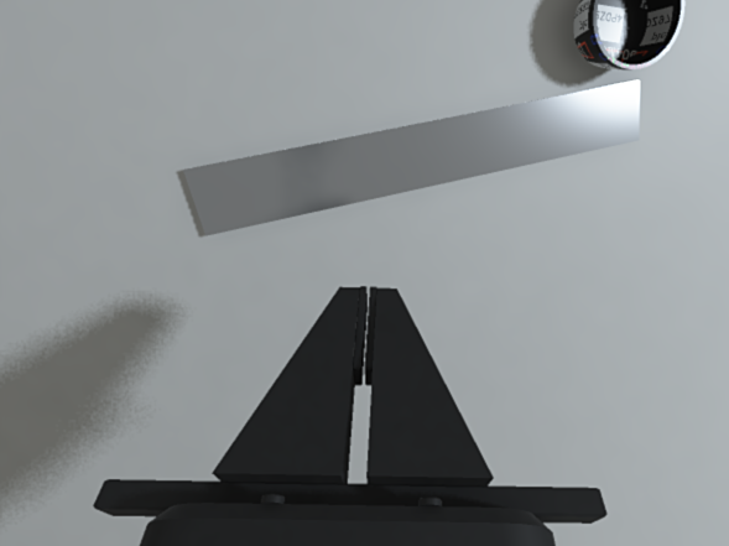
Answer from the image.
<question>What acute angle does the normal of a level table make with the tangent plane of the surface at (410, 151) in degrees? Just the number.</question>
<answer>90</answer>
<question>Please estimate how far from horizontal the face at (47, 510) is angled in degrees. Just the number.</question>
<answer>0</answer>
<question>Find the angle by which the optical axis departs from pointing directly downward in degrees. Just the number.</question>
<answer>20</answer>
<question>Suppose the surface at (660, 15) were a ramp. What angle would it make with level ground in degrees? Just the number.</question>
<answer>78</answer>
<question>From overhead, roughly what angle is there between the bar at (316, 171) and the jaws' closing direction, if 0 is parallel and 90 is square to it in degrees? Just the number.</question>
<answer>13</answer>
